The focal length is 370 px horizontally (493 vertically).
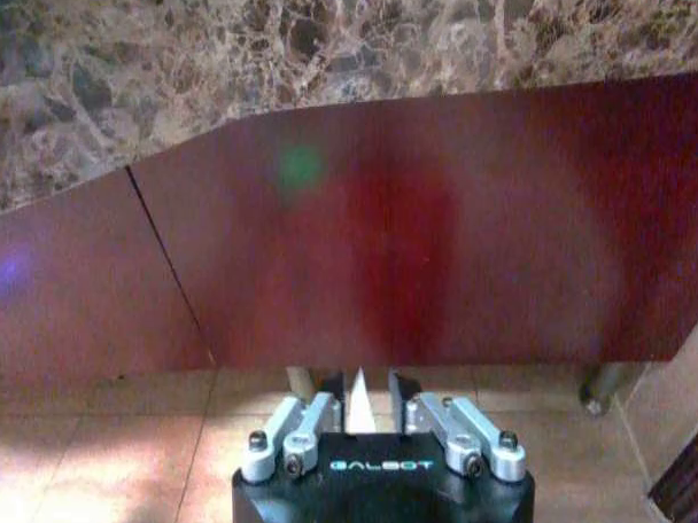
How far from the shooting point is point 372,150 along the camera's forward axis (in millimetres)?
414

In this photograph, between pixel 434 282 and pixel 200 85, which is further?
pixel 434 282

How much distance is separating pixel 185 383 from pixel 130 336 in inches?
9.32

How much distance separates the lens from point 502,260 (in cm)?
48.5

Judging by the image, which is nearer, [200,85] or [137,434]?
[200,85]

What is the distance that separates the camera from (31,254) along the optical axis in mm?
527

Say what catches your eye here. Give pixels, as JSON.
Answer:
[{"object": "thin white stick", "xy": [359, 406]}]

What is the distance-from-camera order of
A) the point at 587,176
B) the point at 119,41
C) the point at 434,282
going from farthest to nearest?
the point at 434,282
the point at 587,176
the point at 119,41

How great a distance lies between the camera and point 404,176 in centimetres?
42.8

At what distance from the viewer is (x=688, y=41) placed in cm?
30.3

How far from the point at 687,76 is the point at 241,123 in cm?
44.4

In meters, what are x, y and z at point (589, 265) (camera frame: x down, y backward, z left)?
(0.004, -0.480, -0.313)

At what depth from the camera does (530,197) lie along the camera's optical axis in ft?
1.42

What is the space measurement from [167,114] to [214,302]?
0.27 m

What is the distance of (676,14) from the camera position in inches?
11.51

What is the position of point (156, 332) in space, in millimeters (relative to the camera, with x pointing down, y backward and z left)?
(84, -589, 307)

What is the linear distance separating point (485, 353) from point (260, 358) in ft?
1.20

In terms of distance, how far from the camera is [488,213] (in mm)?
448
